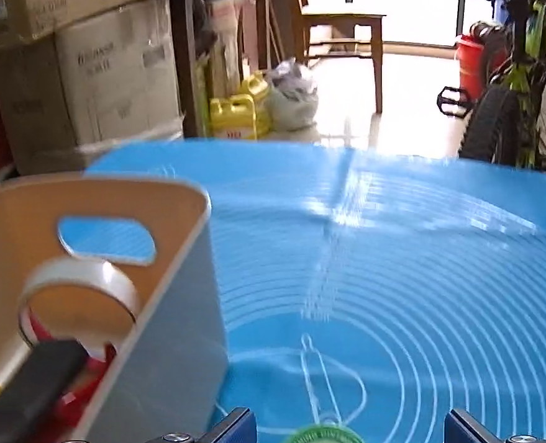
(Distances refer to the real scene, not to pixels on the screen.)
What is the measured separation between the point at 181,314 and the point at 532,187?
15.90 inches

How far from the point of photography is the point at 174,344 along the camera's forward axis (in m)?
0.187

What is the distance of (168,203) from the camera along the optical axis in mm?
253

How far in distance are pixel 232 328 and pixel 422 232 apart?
183 millimetres

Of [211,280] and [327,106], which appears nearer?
[211,280]

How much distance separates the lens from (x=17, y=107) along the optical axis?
2.901ft

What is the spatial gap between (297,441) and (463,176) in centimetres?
35.1

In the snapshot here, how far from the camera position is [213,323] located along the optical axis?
23.9cm

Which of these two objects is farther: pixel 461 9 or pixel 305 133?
pixel 461 9

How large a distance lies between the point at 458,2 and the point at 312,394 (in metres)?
3.011

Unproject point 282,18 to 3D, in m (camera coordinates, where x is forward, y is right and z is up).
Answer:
(1.771, 0.009, 0.832)

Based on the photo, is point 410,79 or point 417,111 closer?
point 417,111

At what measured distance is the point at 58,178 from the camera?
0.276 metres

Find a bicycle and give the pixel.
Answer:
(521, 87)

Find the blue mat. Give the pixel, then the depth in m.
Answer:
[453, 310], 0.302 m

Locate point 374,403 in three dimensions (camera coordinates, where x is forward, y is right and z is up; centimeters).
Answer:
(24.7, 5.7, -10.4)

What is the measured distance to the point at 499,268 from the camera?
33.4 centimetres

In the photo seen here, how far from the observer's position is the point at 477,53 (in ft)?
5.857

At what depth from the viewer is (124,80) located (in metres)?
0.976

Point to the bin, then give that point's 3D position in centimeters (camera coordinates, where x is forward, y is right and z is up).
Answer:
[173,322], at (18.4, -4.1, -4.0)
